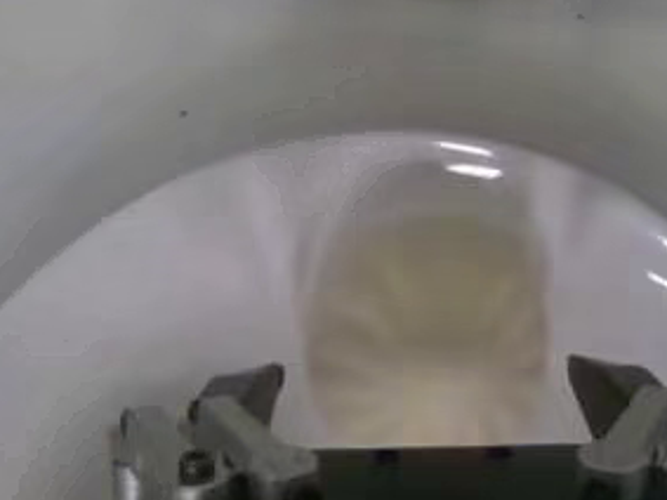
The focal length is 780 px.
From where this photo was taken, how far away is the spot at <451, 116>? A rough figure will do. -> approx. 29 cm
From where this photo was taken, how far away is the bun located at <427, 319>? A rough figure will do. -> approx. 27 cm
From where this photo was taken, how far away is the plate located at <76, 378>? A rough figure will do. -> approx. 25 cm
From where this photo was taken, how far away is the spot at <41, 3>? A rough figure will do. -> approx. 28 cm
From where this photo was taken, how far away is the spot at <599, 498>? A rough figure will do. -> approx. 15 cm
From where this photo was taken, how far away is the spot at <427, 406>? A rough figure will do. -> approx. 26 cm
